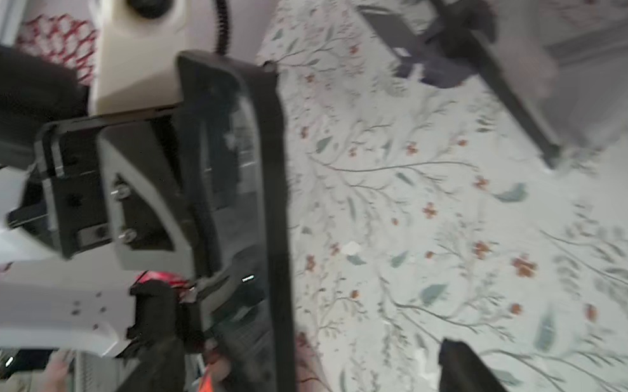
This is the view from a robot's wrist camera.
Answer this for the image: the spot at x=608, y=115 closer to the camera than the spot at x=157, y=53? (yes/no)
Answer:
No
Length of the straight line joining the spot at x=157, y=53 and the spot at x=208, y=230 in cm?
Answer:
9.5
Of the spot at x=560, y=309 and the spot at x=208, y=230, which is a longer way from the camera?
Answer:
spot at x=560, y=309
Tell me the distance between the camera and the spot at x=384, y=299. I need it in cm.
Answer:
42.3
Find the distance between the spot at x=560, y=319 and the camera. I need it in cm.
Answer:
30.0
